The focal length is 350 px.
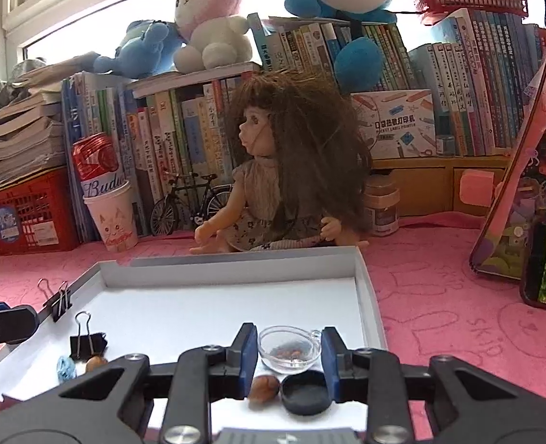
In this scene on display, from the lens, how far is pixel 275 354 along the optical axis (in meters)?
0.241

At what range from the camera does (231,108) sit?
0.468 metres

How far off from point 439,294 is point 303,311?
129mm

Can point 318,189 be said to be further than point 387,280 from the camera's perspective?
Yes

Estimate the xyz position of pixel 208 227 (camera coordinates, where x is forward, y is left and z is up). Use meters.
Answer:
(0.430, 0.078, -0.006)

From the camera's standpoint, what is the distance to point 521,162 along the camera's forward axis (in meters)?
0.262

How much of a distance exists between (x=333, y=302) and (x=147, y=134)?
1.355 feet

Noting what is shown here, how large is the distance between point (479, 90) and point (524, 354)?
15.46 inches

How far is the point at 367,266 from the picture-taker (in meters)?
0.378

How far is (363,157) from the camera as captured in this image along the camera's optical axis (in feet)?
1.288

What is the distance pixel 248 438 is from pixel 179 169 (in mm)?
547

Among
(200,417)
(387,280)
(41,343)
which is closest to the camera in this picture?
(200,417)

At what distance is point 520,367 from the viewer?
192mm

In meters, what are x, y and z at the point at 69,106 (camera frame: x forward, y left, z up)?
(0.515, 0.346, 0.201)

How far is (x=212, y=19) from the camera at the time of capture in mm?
543

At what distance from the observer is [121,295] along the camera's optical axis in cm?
37.3

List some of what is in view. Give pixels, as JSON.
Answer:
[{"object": "small clear glass dish", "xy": [289, 347]}]

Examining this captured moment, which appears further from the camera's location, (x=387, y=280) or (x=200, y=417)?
(x=387, y=280)
